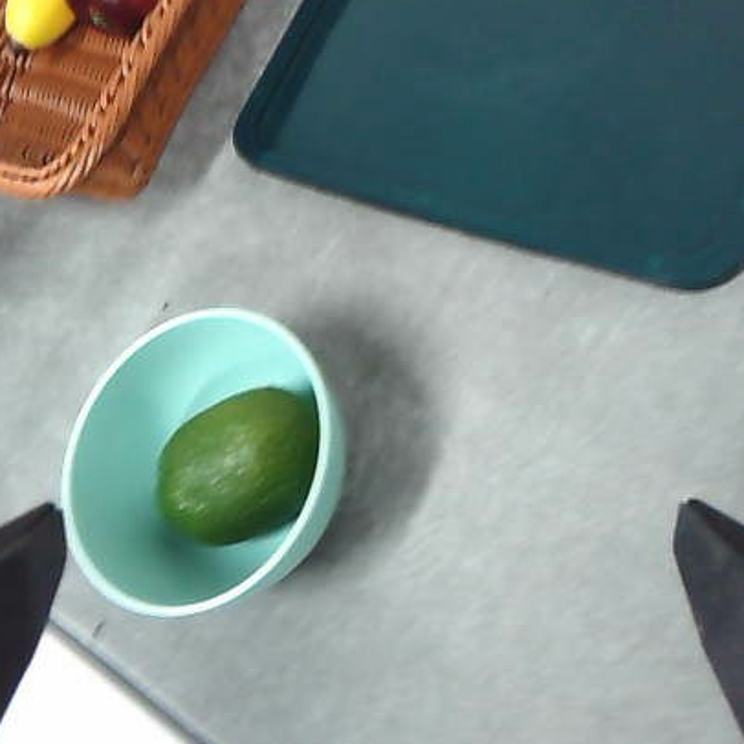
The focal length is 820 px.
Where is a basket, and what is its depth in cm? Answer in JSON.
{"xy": [46, 112], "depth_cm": 50.8}
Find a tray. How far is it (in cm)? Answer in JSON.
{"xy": [558, 85], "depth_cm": 37.8}
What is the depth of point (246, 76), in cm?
46.5
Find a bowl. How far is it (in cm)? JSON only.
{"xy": [127, 479], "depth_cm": 35.4}
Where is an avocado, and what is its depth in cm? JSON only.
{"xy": [240, 466], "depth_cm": 32.5}
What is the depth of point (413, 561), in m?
0.33
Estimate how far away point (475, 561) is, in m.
0.32
